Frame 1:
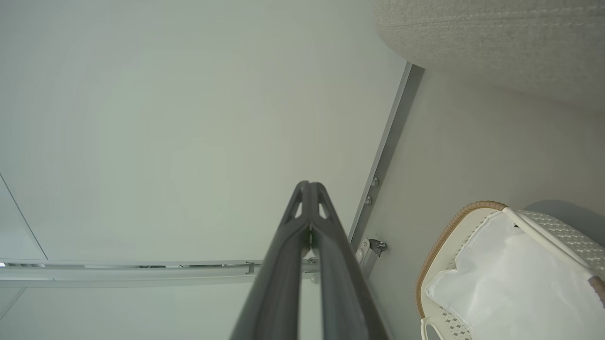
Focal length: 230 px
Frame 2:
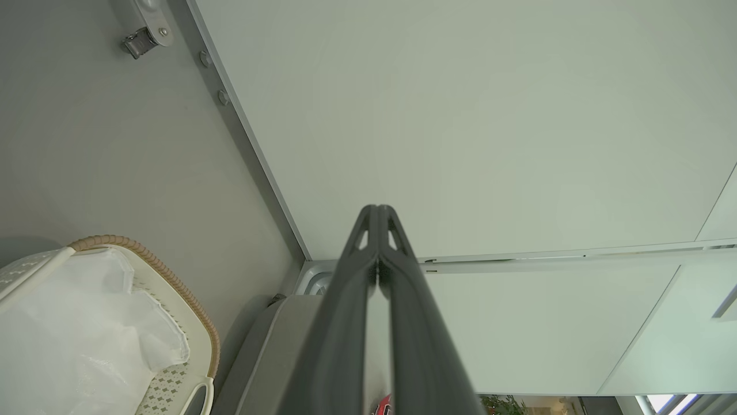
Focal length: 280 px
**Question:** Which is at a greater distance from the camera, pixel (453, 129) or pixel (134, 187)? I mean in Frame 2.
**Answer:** Pixel (453, 129).

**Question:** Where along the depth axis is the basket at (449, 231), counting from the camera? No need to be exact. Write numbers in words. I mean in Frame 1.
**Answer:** Four hundred seven millimetres.

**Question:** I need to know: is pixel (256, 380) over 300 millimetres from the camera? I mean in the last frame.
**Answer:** Yes.

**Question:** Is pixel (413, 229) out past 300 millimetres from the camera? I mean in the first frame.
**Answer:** Yes.

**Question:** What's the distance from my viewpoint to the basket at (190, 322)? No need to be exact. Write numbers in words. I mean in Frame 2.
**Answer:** Four hundred twenty-six millimetres.

